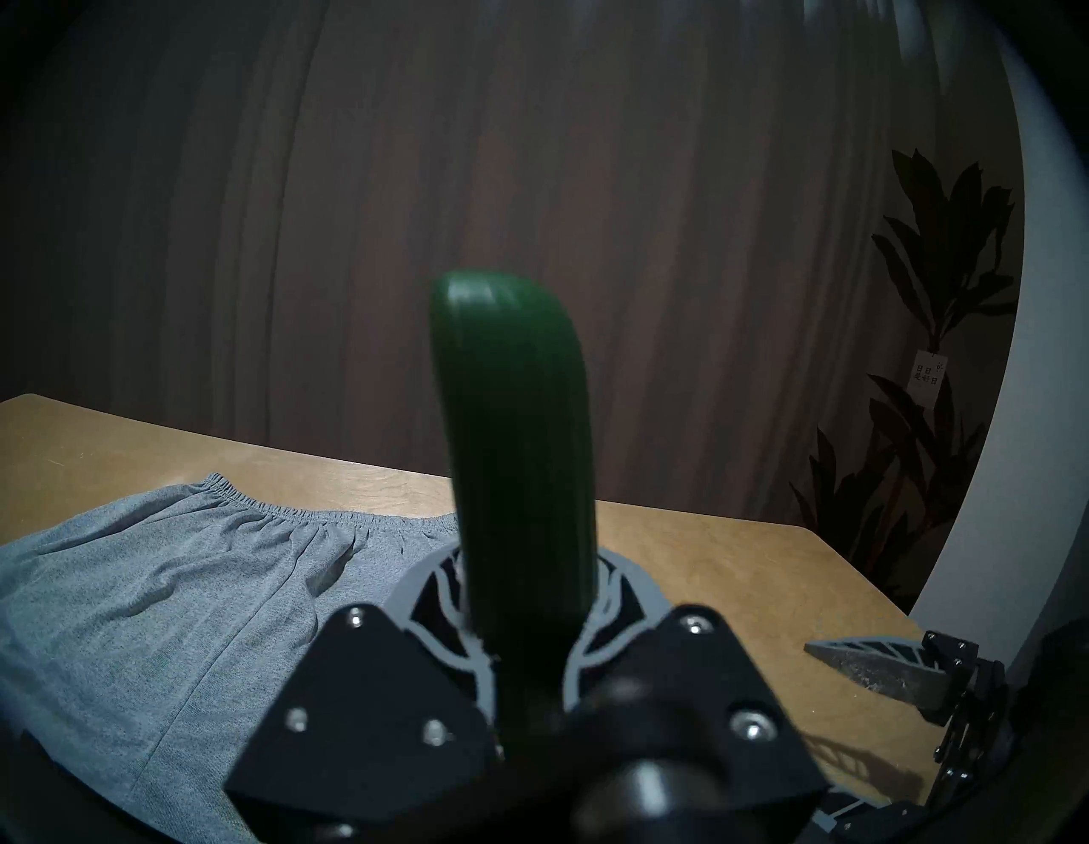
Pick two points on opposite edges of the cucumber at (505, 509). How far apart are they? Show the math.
Actual size ≈ 2.7 cm
Edges: (457, 516), (593, 497)
Size in the image = sqrt((593 - 457)^2 + (516 - 497)^2) = 137 px
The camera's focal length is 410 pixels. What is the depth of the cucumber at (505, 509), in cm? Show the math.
Distance = focal length * actual size / size in the image = 410 * 2.7 / 137 = 8.1 cm
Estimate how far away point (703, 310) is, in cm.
104.8
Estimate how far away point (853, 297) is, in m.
1.037
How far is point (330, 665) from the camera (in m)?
0.065
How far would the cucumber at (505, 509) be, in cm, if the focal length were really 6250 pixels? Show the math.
Distance = focal length * actual size / size in the image = 6250 * 2.7 / 137 = 123.2 cm
